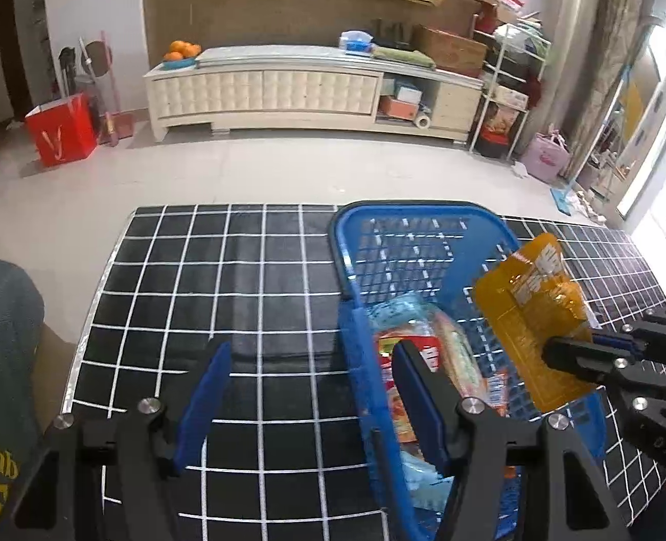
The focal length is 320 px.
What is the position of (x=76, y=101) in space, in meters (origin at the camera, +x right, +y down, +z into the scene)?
(-1.258, -0.836, 0.990)

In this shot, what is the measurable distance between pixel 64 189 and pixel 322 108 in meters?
1.342

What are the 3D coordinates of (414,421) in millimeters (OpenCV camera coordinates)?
(26, 48, 89)

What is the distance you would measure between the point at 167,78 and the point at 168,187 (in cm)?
54.9

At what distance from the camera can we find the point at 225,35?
1.247 meters

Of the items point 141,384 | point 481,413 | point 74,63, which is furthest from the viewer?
point 74,63

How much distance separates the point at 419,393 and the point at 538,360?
0.330 feet

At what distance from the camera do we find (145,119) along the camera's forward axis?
148.3 cm

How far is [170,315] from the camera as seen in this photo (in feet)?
0.999

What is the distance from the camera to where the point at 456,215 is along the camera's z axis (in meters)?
0.276

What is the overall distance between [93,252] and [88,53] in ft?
4.089

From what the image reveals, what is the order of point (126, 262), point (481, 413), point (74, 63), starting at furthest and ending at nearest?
point (74, 63) → point (126, 262) → point (481, 413)

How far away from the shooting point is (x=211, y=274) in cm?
34.7

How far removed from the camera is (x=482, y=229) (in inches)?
10.97

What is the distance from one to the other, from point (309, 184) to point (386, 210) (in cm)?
99.6

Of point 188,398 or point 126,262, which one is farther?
point 126,262

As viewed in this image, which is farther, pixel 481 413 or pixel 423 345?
pixel 423 345

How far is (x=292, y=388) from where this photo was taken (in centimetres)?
27.7

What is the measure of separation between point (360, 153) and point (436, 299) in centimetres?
120.1

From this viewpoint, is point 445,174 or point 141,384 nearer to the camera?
point 141,384

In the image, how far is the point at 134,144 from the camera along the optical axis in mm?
1311

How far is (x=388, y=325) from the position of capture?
29.0 cm

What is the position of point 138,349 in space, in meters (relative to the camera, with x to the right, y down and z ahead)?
(-0.200, 0.084, 0.273)
